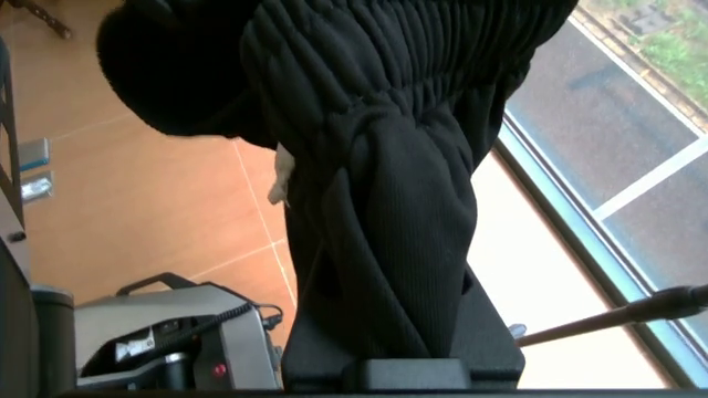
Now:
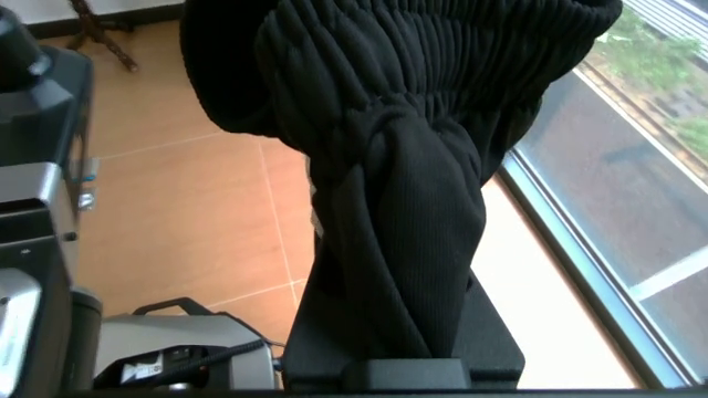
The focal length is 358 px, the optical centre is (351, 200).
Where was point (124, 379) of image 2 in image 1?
[119, 358]
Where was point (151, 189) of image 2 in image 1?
[112, 166]
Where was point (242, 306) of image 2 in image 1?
[226, 273]
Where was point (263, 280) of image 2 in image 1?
[244, 244]
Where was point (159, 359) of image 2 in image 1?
[150, 335]
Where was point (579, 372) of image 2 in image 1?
[550, 292]
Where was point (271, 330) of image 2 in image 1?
[257, 292]
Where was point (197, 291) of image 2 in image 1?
[177, 264]
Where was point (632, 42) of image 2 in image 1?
out of view
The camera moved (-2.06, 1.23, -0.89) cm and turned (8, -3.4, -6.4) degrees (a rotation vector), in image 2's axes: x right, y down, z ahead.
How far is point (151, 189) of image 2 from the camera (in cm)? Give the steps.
In image 1: (112, 166)
Lens distortion: small
Corrected for the turn = (112, 166) rotated by (-8, 3.4, 6.4) degrees = (146, 192)
Parallax in x = 146 - 151 = -5 px, too small to triangulate
Depth ~ 148.9 cm
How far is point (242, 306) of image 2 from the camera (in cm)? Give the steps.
In image 1: (226, 273)
Lens distortion: small
Corrected for the turn = (226, 273) rotated by (-8, 3.4, 6.4) degrees = (235, 311)
Parallax in x = 235 - 242 = -7 px, too small to triangulate
Depth ~ 121.6 cm
